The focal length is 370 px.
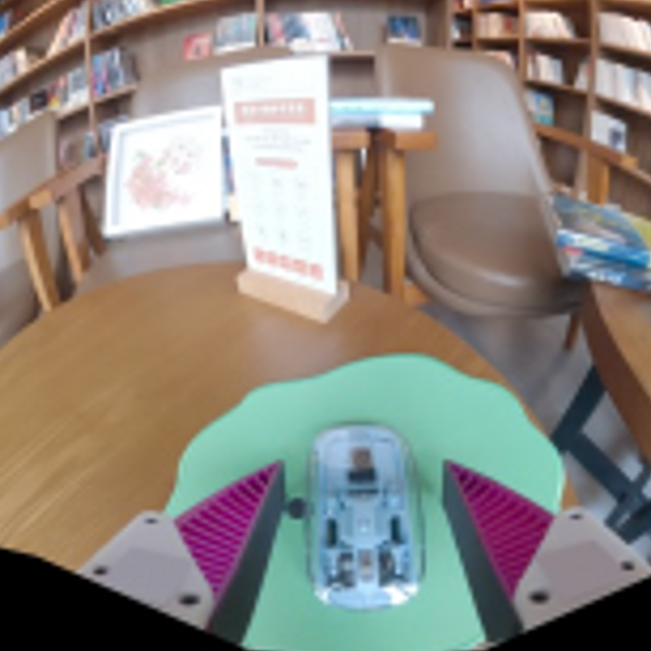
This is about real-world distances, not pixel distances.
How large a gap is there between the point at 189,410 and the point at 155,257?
50.1 cm

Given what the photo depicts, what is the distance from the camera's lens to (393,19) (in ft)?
4.369

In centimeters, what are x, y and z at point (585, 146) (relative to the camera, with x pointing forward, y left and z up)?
(72.2, -67.2, 48.3)

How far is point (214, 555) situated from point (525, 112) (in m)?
1.176

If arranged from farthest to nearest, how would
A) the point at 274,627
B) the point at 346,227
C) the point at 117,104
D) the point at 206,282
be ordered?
1. the point at 117,104
2. the point at 346,227
3. the point at 206,282
4. the point at 274,627

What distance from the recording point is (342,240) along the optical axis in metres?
0.698

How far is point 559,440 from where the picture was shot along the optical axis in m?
0.655

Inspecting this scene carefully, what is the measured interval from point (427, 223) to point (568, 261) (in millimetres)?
386

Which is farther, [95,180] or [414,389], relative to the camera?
[95,180]

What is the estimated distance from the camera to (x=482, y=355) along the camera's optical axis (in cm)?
106.5

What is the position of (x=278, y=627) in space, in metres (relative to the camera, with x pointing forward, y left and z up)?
(0.140, 0.029, -0.152)

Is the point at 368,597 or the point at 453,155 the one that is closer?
the point at 368,597

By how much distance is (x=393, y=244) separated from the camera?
26.92 inches

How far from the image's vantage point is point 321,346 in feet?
1.000

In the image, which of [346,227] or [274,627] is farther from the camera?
[346,227]

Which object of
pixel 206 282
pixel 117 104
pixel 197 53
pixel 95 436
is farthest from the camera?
pixel 117 104

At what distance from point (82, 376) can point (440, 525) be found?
0.315 metres

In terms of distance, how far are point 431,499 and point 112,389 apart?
0.260m

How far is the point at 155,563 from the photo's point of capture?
0.252ft

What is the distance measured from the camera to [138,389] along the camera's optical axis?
27.5 centimetres

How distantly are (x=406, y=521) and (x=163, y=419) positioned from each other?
0.183 metres

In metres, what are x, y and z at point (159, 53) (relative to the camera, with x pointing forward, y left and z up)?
(1.405, 0.935, 1.426)

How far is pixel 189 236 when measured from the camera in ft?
2.377
